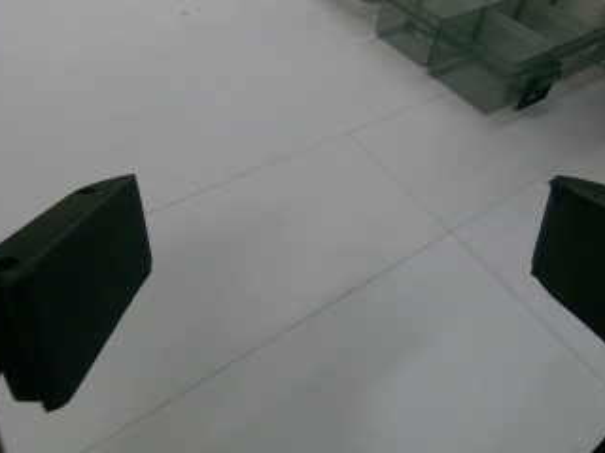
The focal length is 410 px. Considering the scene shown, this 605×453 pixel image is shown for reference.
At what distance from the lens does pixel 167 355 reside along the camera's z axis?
0.172 metres

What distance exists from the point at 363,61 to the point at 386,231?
165 mm

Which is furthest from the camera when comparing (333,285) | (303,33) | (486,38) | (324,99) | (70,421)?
(303,33)

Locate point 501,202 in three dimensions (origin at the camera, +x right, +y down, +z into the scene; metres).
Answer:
(0.117, -0.014, 0.237)

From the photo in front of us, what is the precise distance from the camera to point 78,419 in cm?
15.5

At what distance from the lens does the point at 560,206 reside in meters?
0.086

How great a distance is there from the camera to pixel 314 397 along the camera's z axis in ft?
0.543

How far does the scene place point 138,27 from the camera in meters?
0.324

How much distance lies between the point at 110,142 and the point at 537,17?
0.329 metres

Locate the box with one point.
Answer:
(501,46)

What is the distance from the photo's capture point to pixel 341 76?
30.3cm

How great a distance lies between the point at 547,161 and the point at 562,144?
2.5cm

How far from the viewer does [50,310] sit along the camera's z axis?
0.062m

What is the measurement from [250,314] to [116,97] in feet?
0.590

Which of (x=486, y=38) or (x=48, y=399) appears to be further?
(x=486, y=38)

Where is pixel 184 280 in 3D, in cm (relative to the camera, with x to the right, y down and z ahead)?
(-5.5, 2.5, 19.4)

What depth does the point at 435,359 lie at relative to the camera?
17.8 centimetres

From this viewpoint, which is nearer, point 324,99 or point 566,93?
point 324,99
